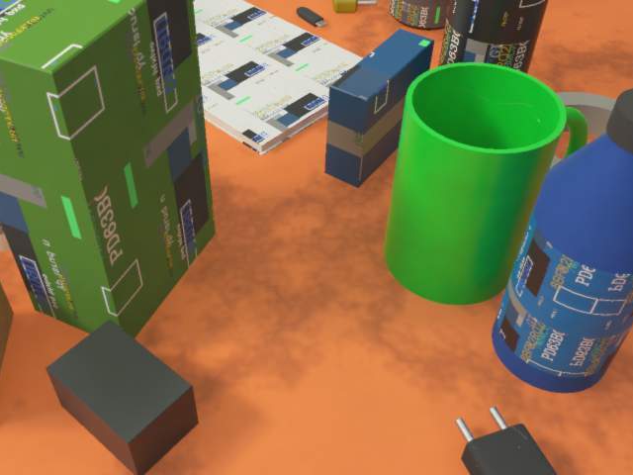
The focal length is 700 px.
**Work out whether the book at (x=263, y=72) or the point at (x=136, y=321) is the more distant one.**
book at (x=263, y=72)

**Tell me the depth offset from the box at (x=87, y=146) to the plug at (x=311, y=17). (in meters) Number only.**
0.345

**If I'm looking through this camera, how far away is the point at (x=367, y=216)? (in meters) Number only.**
0.466

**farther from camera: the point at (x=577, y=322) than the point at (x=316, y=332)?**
No

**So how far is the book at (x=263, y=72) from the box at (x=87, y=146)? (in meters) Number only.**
0.296

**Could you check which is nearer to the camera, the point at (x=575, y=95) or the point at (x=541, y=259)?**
point at (x=541, y=259)

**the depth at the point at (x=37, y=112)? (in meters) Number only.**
0.277

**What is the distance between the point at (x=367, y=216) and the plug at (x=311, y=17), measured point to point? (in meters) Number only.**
0.256

